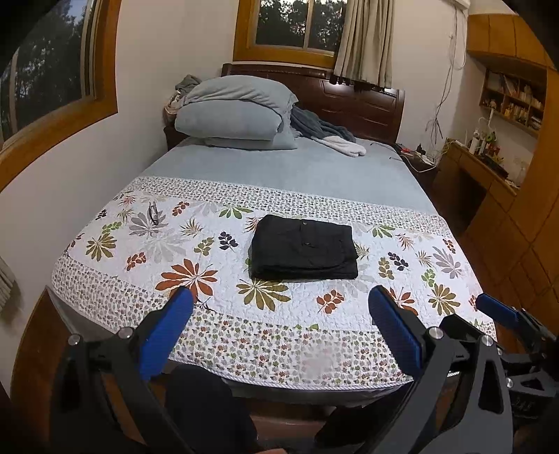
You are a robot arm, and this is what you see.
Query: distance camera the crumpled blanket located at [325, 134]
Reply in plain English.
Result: 150.1 cm or so.
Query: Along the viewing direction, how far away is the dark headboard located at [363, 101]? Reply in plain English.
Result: 167.0 cm from the camera.
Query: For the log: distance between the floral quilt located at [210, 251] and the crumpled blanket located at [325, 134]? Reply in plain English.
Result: Estimated: 128.2 cm.
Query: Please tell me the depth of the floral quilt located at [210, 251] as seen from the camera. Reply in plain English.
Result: Around 66.7 cm.
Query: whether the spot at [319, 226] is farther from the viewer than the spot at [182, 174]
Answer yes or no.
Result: no
